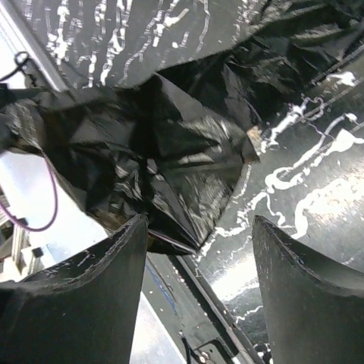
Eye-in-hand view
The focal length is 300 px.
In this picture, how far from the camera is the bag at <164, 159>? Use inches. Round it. About 7 in from the camera.
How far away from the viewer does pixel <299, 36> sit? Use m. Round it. Roughly 0.24 m.
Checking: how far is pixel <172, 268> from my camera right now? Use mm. Close to 449 mm.
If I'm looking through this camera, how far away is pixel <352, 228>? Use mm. Roughly 244 mm from the viewpoint.
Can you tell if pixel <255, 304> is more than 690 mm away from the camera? no
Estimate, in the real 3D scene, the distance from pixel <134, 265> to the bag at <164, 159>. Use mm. About 73 mm, straight-line.
